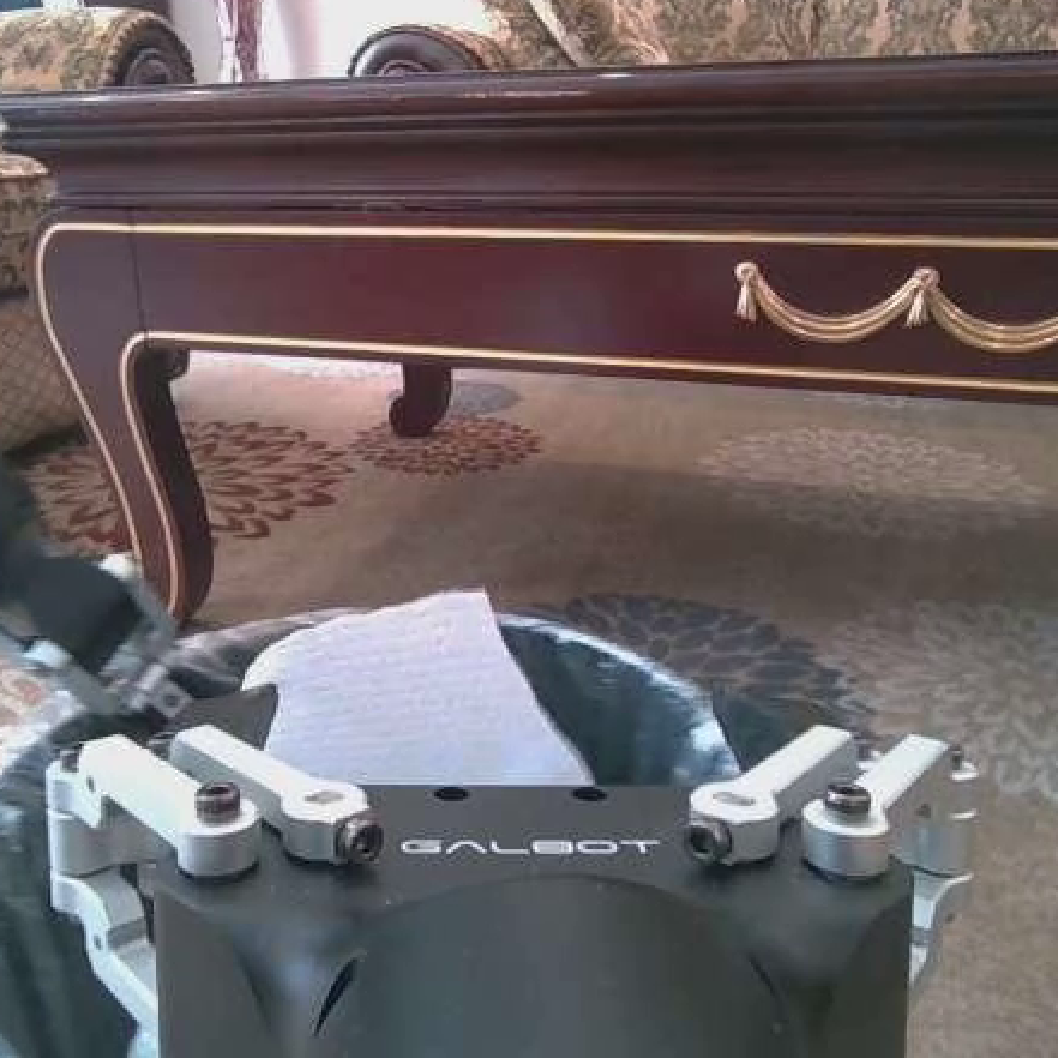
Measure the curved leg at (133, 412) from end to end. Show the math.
True size ~ 37.0 cm
Endpoints: (67, 232), (202, 599)
Size in the image = sqrt((202 - 67)**2 + (599 - 232)**2) = 391 px
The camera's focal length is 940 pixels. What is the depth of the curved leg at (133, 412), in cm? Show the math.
Depth = focal length * true size / size in the image = 940 * 37.0 / 391 = 89.0 cm
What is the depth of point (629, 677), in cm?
31.0
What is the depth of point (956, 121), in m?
0.549
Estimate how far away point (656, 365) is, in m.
0.685
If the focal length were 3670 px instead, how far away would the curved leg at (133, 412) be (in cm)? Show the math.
Depth = focal length * true size / size in the image = 3670 * 37.0 / 391 = 347.3 cm
